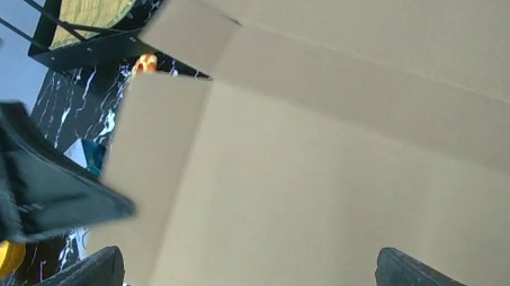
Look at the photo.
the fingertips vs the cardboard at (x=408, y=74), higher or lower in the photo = lower
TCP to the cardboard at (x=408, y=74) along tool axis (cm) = 20
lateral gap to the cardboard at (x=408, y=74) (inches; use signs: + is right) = 5
